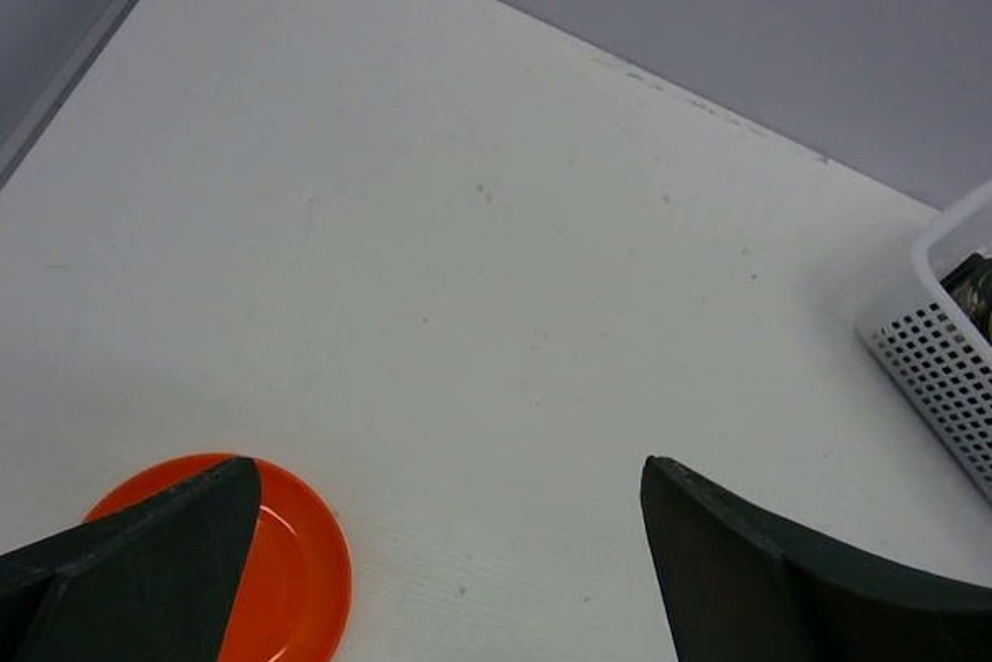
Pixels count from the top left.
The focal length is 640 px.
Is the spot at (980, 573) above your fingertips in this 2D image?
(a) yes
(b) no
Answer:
(b) no
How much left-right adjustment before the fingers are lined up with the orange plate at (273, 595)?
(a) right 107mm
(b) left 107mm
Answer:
(b) left 107mm
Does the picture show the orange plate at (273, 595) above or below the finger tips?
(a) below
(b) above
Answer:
(a) below
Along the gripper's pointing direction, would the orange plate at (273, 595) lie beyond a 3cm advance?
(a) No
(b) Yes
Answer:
(b) Yes
